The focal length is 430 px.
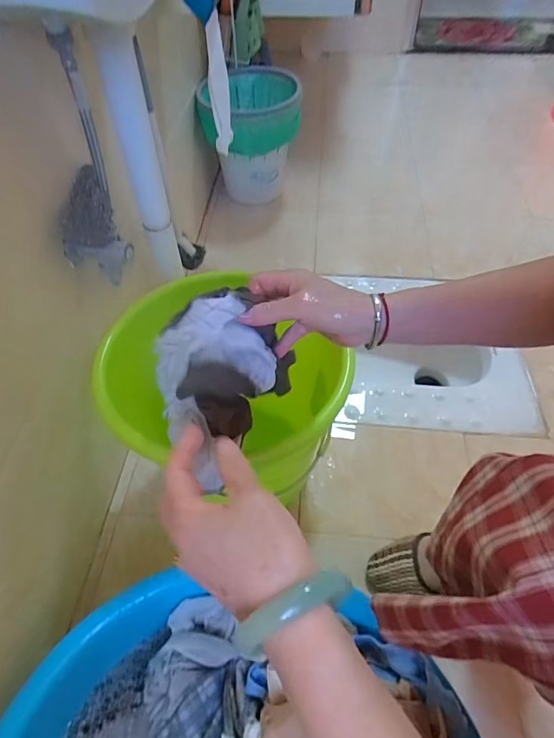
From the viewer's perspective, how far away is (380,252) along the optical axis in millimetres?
1181

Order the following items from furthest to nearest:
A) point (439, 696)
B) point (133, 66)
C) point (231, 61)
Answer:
point (231, 61), point (133, 66), point (439, 696)

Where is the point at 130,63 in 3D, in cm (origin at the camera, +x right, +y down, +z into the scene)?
(-18.5, -38.6, 53.9)

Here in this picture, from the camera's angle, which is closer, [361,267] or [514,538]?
[514,538]

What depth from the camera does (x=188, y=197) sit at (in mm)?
1172

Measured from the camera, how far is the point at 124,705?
0.490m

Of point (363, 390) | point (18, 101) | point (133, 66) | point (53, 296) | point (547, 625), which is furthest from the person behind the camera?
point (363, 390)

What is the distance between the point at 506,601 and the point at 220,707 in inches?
14.80

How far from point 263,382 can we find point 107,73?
1.533 feet

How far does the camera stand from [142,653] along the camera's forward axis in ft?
1.704

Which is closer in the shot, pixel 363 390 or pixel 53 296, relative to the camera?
pixel 53 296

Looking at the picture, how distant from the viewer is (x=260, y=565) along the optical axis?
215 millimetres

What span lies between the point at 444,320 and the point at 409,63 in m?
1.838

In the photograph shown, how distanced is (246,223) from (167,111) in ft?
1.108

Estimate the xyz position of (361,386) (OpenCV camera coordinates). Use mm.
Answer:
(176, 37, 892)

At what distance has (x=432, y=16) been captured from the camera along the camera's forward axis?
200.9 cm

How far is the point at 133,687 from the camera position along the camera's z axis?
0.500 m

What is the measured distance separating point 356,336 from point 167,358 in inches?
7.12

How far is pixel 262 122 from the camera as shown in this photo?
990 mm

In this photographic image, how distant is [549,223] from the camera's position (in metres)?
1.099

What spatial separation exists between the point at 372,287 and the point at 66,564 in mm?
848

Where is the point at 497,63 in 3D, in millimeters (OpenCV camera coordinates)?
(970, -1342, 1878)

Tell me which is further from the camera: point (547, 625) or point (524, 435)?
point (524, 435)
